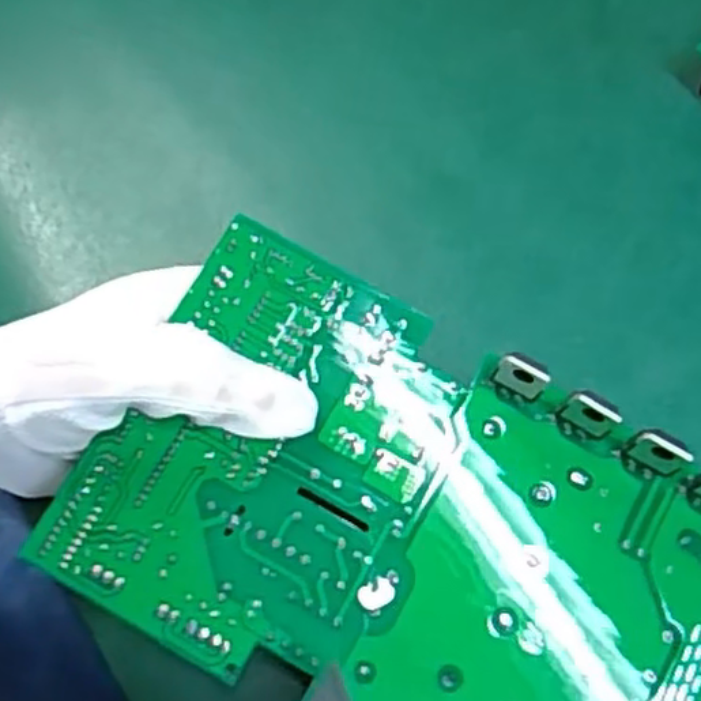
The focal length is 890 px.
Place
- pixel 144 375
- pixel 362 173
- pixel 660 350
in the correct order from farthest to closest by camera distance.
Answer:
pixel 362 173 → pixel 660 350 → pixel 144 375

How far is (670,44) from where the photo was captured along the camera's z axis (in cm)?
42.5

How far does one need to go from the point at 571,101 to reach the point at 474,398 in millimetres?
198

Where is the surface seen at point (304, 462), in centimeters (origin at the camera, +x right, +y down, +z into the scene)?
(-1.4, 3.5, 28.5)

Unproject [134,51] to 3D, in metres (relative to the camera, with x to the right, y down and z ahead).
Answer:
(-0.110, -0.152, 0.446)

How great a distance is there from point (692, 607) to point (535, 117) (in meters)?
0.236

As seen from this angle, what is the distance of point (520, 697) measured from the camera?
0.275 m

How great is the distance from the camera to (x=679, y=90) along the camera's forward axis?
0.414 meters

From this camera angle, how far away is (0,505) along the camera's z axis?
437mm

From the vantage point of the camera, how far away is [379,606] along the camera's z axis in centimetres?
27.8

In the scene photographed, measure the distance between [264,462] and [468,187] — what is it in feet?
0.589

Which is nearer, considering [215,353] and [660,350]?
[215,353]

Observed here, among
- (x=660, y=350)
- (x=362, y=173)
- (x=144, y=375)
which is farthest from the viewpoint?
(x=362, y=173)

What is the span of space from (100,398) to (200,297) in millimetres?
48

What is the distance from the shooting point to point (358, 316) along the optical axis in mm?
294

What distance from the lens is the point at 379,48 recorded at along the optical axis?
0.447 metres

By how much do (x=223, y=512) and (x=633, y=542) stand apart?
5.02 inches

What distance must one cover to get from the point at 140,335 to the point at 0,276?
14.0 centimetres

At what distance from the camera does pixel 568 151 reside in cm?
40.7

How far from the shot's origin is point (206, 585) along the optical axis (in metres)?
0.279

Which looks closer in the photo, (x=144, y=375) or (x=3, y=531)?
(x=144, y=375)

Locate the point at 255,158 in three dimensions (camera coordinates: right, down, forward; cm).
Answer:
(-4.5, -9.1, 41.8)

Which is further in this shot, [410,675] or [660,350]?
[660,350]
